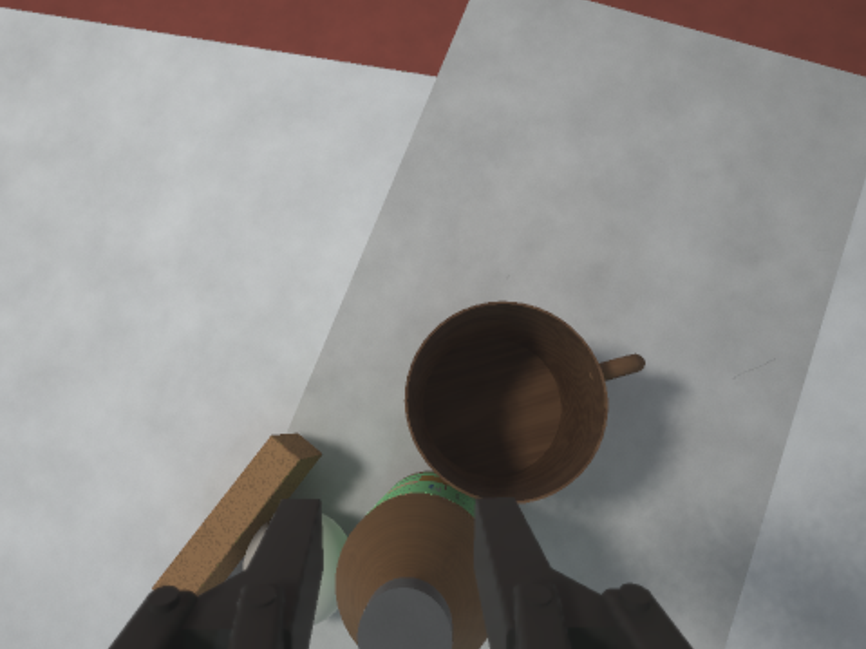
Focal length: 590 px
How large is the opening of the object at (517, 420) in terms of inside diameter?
About 96 millimeters.
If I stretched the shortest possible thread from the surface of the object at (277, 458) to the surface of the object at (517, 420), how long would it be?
About 70 millimeters.
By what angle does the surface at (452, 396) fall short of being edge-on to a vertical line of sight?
About 90°.
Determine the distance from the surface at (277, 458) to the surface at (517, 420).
About 157 millimeters.
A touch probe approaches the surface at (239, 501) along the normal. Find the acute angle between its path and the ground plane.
About 90°.
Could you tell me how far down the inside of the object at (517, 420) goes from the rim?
About 106 millimeters.
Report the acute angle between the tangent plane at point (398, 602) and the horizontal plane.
About 0°.
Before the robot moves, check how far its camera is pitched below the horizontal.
About 81°.
